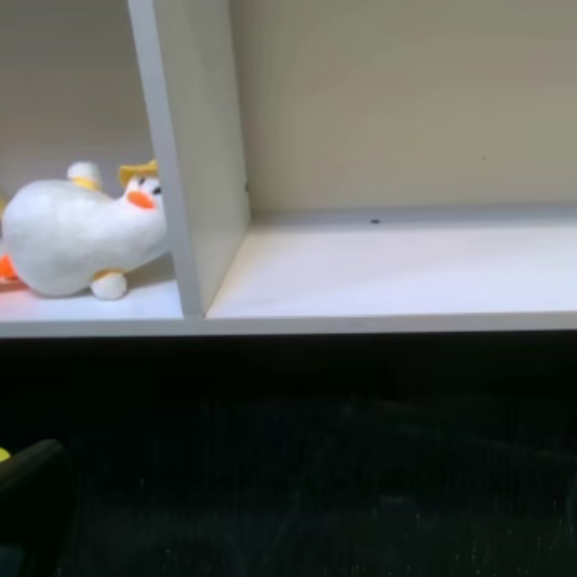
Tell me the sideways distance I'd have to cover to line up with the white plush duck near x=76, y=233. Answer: That's 16.9 centimetres left.
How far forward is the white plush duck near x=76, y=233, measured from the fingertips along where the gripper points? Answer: Approximately 21.4 centimetres.
